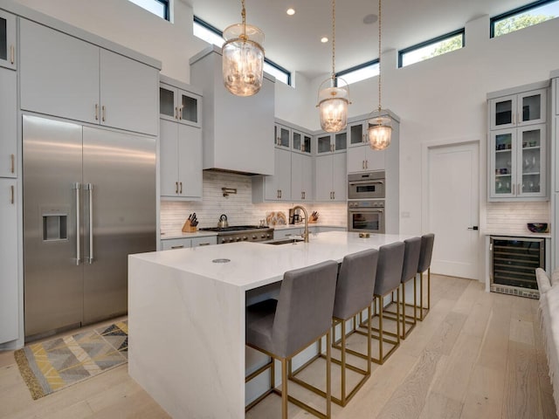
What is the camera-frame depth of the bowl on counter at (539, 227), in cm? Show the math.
Edges: (527, 228), (548, 228)
Real span across the view ≈ 30.3 cm
Span in the image = 548 − 527 = 21 px
Focal length ≈ 290 px
Distance = focal length × real span ÷ span in the image = 290 × 30.3 ÷ 21 = 418.4 cm
